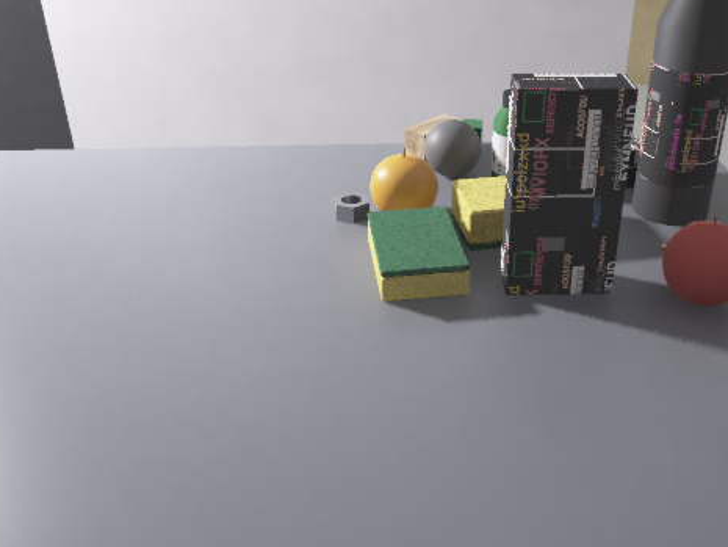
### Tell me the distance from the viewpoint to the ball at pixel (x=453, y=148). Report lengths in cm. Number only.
86.7

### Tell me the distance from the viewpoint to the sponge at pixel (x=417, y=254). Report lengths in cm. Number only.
69.8

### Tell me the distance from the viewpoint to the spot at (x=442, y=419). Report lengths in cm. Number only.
55.9

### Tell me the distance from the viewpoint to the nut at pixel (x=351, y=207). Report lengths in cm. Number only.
80.8

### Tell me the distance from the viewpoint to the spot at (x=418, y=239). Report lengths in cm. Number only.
72.2

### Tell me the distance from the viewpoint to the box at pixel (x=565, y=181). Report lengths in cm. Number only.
63.8

